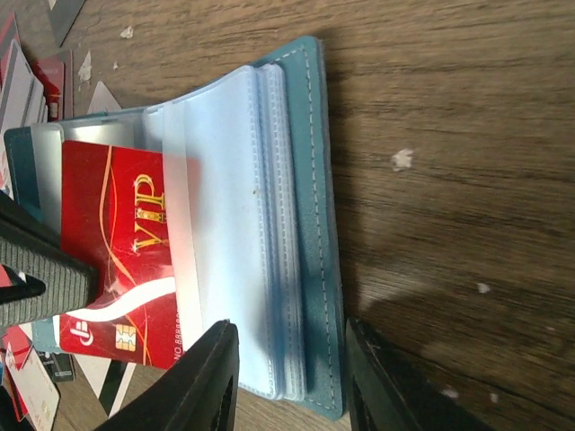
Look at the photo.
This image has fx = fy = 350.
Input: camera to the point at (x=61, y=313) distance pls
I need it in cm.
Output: 13.0 centimeters from the camera.
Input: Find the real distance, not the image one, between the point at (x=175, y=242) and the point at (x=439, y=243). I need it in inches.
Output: Straight line: 3.5 inches.
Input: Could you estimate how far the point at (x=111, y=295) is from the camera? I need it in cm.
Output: Approximately 13.5 centimeters.
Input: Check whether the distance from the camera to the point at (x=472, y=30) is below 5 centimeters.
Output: No.
